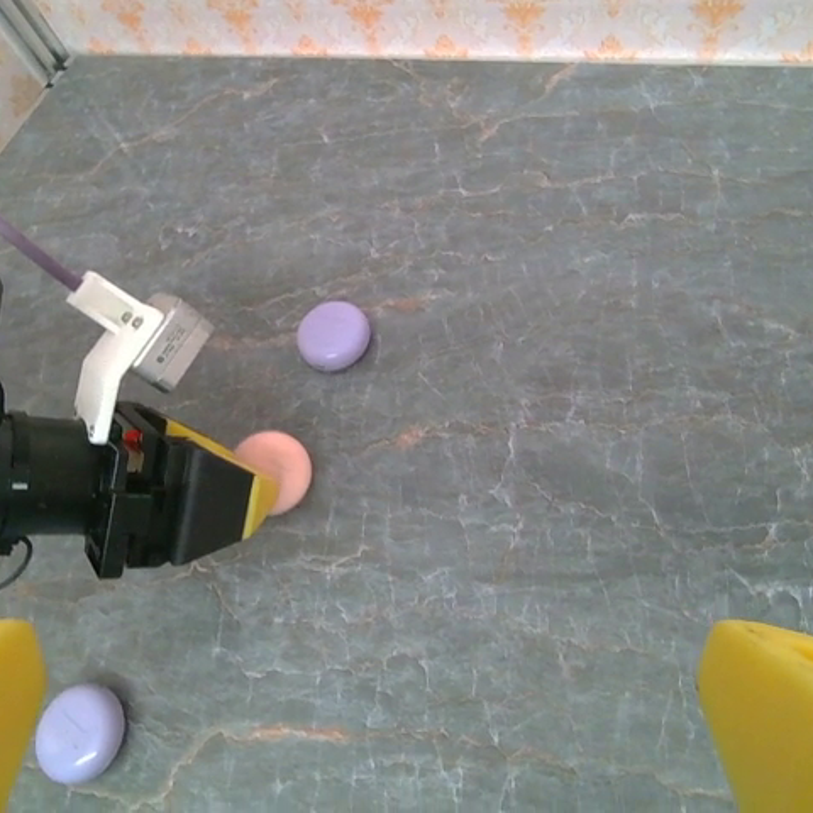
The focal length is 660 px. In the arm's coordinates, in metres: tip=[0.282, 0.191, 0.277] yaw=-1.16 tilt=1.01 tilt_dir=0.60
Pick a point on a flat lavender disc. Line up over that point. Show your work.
Flat lavender disc: at (78, 734)
Where the gripper would land: (524, 743)
Error right in the image ≈ -0.234 m
Error up in the image ≈ 0.006 m
Image right, in the arm's axes = (cos(yaw), sin(yaw)) = (cos(-1.16), sin(-1.16)) = (0.399, -0.917)
Image up, in the arm's axes = (-sin(yaw), cos(yaw)) = (0.917, 0.399)
Move = error right × image right + error up × image up = -0.234 × (0.399, -0.917) + 0.006 × (0.917, 0.399) = (-0.088, 0.217) m
New position = tip + move = (0.282, 0.191) + (-0.088, 0.217) = (0.194, 0.408) m
Distance to move = √((-0.088)² + 0.217²) = 0.234 m
Lined up to begin with (within 0.02 m)? 0.234 ≥ 0.02, so no
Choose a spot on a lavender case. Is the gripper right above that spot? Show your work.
Lavender case: at (331, 336)
Where the gripper would land: (524, 743)
Error right in the image ≈ -0.095 m
Error up in the image ≈ 0.237 m
Image right, in the arm's axes = (cos(yaw), sin(yaw)) = (cos(-1.16), sin(-1.16)) = (0.399, -0.917)
Image up, in the arm's axes = (-sin(yaw), cos(yaw)) = (0.917, 0.399)
Move = error right × image right + error up × image up = -0.095 × (0.399, -0.917) + 0.237 × (0.917, 0.399) = (0.179, 0.182) m
New position = tip + move = (0.282, 0.191) + (0.179, 0.182) = (0.461, 0.373) m
Distance to move = √(0.179² + 0.182²) = 0.255 m
Lined up (within 0.02 m)? 0.255 ≥ 0.02, so no
